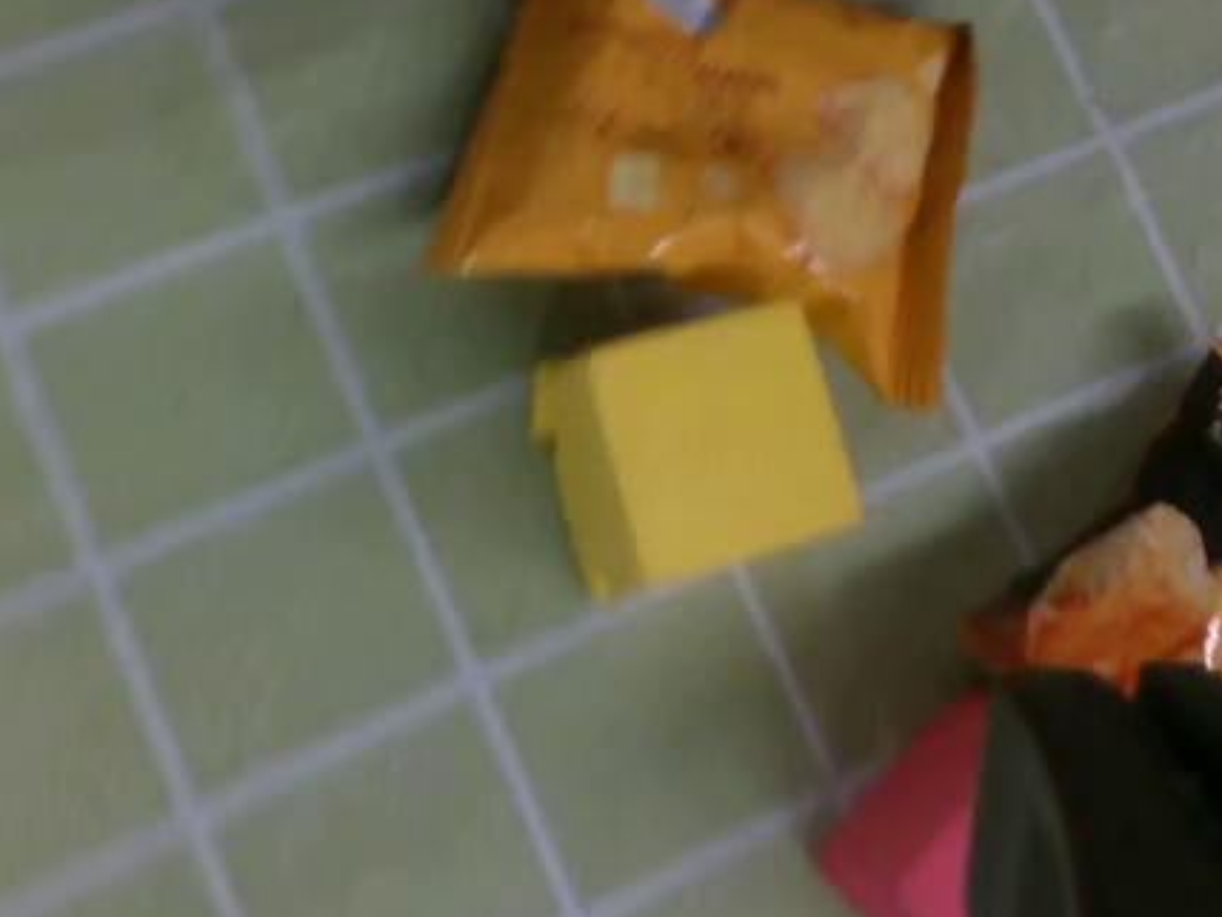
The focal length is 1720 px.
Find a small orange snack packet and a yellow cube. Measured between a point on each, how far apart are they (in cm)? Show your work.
Small orange snack packet: pixel (715, 164), depth ~ 27.1 cm
Yellow cube: pixel (698, 444), depth ~ 25.0 cm
Difference across the image ~ 4.3 cm
Depth difference = 27.1 - 25.0 = 2.1 cm
Distance = sqrt(difference across the image**2 + depth difference**2) = sqrt(4.3**2 + 2.1**2) = 4.8 cm
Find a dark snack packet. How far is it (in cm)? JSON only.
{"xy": [1183, 581], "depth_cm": 27.4}
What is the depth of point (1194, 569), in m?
0.274
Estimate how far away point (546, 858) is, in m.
0.267
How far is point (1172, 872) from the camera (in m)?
0.084
